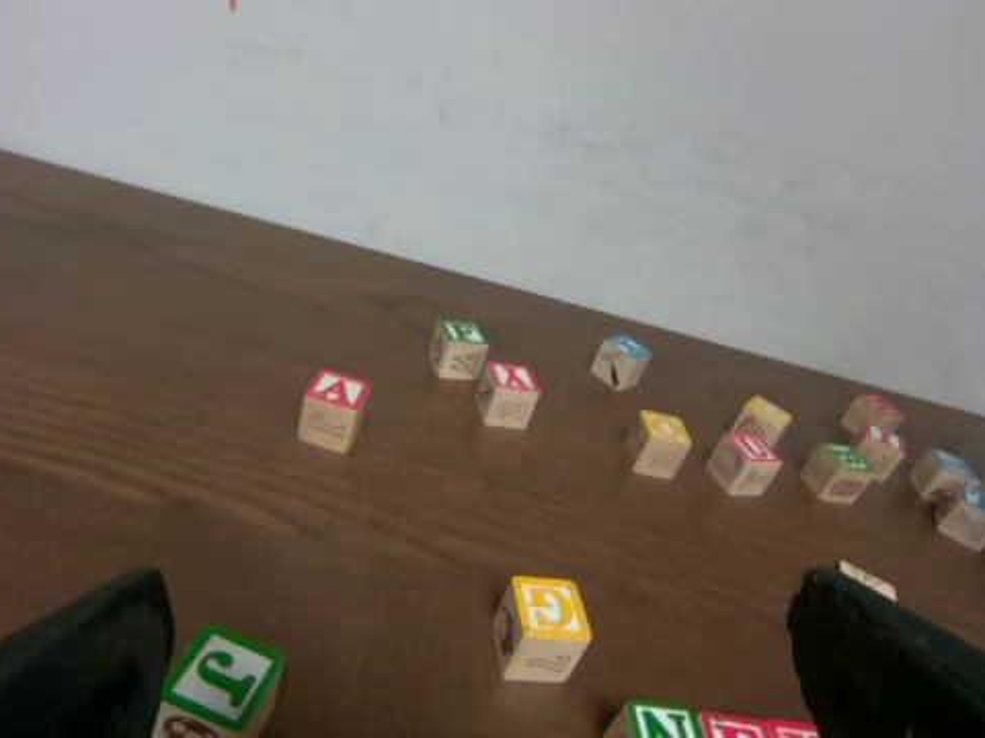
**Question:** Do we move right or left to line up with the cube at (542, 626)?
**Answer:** Right

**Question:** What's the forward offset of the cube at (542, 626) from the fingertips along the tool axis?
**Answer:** ~127 millimeters

